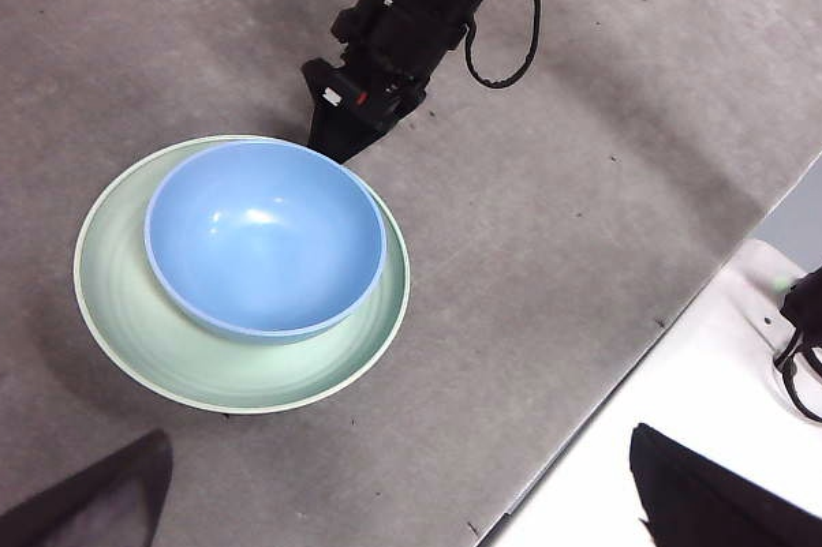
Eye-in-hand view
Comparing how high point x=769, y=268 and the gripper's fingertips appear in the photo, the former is higher.
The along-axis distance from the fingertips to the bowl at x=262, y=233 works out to 11 in.
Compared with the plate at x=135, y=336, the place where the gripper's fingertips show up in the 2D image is lower.
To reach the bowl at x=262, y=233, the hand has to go left.
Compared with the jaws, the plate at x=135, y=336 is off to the left.
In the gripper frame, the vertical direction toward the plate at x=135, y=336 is down.
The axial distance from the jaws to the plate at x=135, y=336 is 8 in.
